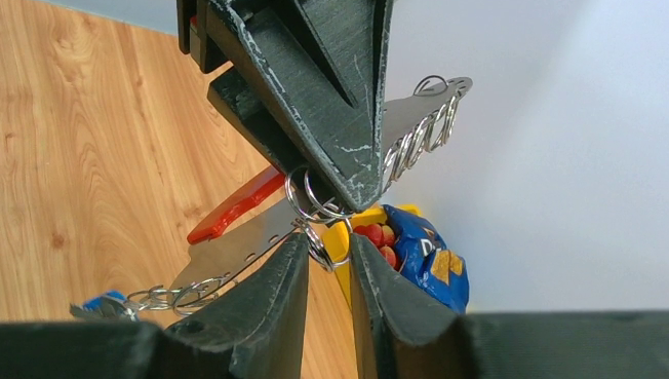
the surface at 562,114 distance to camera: 714 mm
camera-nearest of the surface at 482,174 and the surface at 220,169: The surface at 220,169
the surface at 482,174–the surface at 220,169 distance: 461 mm
